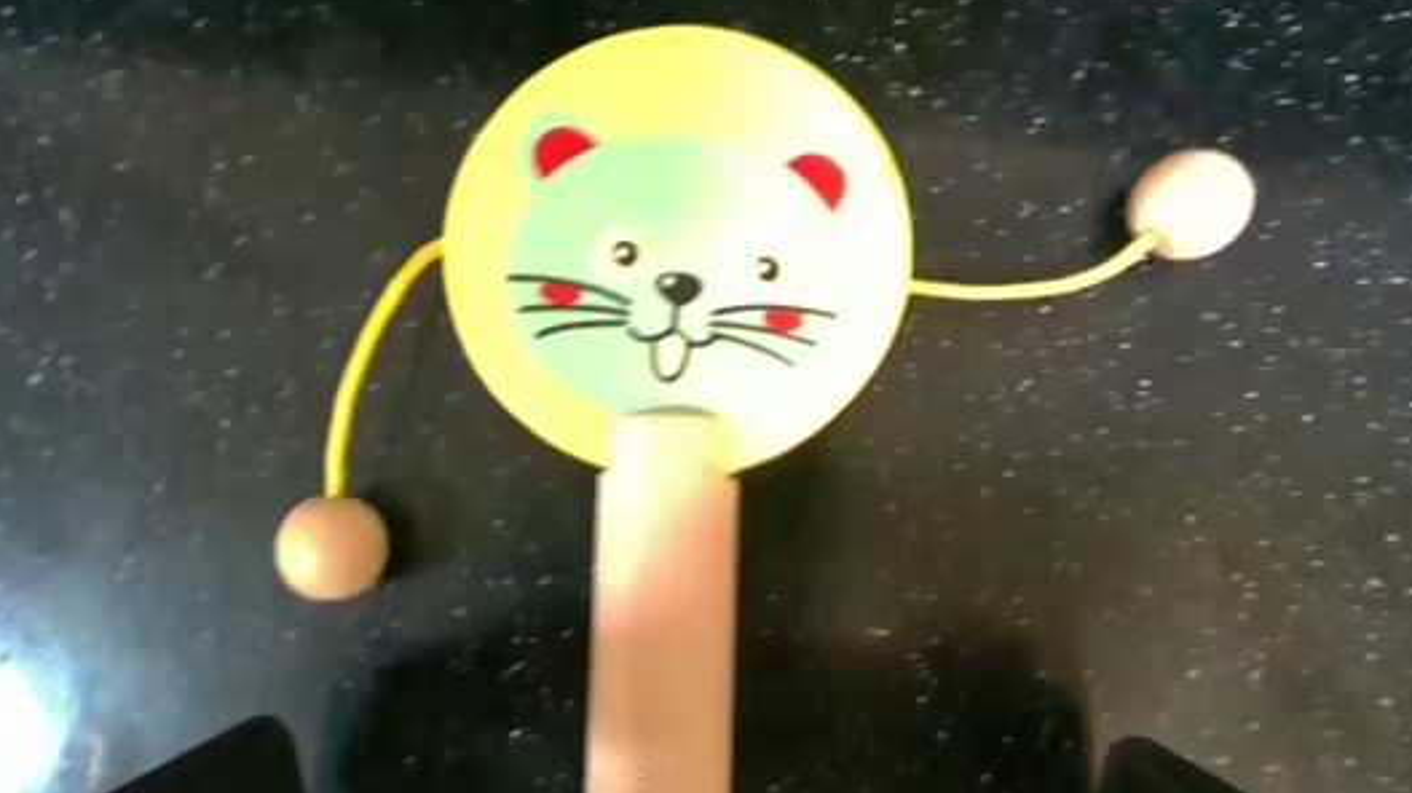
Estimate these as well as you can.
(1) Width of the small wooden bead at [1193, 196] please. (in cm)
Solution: 1.1 cm
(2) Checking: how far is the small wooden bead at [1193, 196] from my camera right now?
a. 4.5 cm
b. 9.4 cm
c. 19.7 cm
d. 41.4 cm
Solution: b
